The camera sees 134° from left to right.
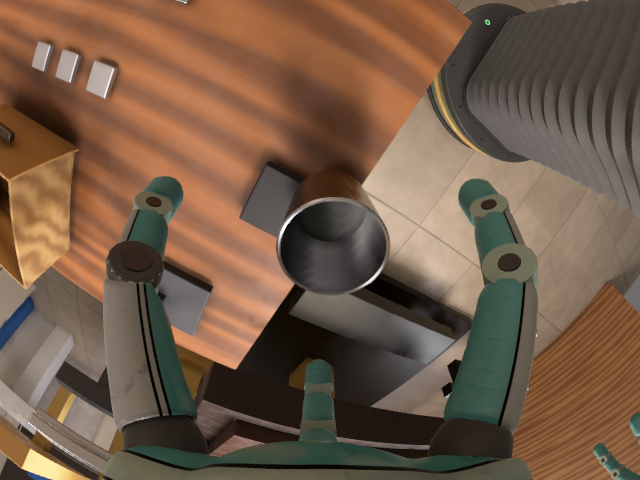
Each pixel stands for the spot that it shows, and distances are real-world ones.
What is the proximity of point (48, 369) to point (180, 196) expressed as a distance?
8.863 feet

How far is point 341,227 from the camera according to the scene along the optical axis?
0.224 metres

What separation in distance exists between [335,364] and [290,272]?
1.520 m

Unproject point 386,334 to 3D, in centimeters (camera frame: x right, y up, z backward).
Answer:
(27.4, -39.0, -106.4)

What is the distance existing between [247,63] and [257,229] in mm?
147

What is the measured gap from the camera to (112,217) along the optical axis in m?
0.242

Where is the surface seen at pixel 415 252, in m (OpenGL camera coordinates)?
(0.436, -0.057, -1.199)

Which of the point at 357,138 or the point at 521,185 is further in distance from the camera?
the point at 521,185

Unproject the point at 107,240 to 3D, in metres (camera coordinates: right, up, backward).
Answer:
(-0.251, -0.001, -0.256)

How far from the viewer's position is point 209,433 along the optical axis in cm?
79.9

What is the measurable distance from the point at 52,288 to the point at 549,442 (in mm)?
4050

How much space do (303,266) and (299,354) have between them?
1423mm

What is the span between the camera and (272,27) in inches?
6.48

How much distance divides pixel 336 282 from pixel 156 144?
198mm

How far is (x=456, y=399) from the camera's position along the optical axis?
47 millimetres

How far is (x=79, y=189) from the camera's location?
8.82 inches

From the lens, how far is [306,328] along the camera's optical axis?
4.434 ft

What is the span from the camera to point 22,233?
152 millimetres

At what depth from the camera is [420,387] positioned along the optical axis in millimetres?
1790

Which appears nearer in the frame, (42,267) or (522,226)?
(42,267)

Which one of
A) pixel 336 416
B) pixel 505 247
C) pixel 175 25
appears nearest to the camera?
pixel 505 247

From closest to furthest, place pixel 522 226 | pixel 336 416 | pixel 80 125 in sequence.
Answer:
pixel 80 125 → pixel 336 416 → pixel 522 226
